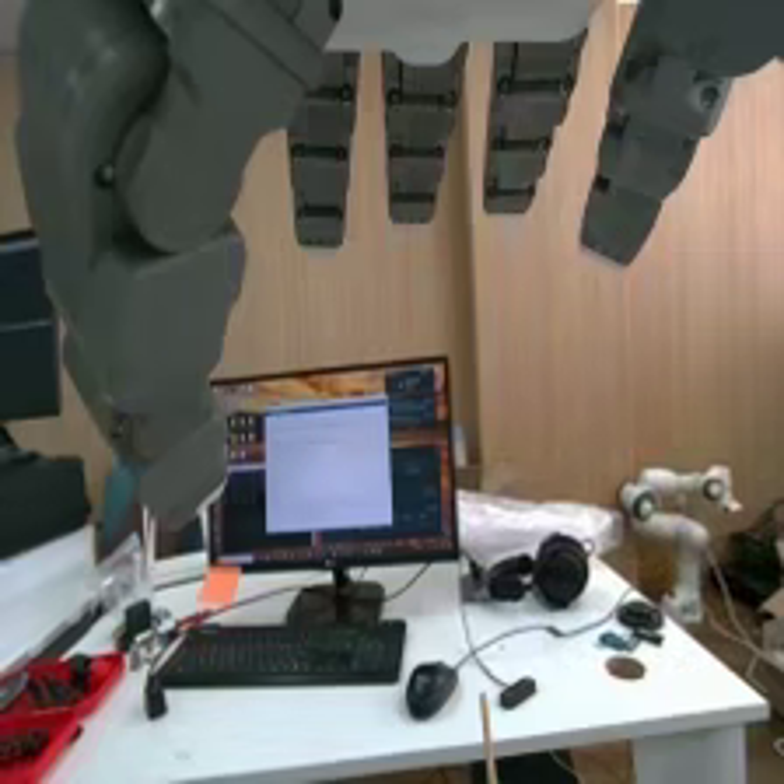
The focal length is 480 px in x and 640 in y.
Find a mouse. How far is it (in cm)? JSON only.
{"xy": [432, 687], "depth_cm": 70.5}
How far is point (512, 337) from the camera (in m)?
2.451
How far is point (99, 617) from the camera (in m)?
1.178
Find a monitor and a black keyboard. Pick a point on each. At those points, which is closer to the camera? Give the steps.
Monitor: at (341, 470), depth ≈ 101.1 cm
Black keyboard: at (208, 656), depth ≈ 87.1 cm
Compare the depths: 87.1 < 101.1
Closer to the camera: black keyboard
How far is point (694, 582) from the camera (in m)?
2.317
